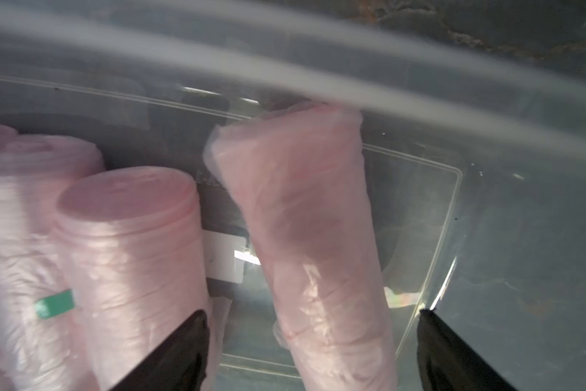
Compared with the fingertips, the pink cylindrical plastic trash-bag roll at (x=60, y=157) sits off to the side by 10cm to the left.
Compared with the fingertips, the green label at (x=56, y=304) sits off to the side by 11cm to the left.
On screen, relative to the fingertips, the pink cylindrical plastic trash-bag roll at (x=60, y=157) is higher.
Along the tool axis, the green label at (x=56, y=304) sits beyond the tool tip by 1cm.
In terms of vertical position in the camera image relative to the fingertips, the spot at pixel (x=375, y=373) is further down.
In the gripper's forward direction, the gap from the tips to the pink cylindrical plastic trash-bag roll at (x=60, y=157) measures 3cm.
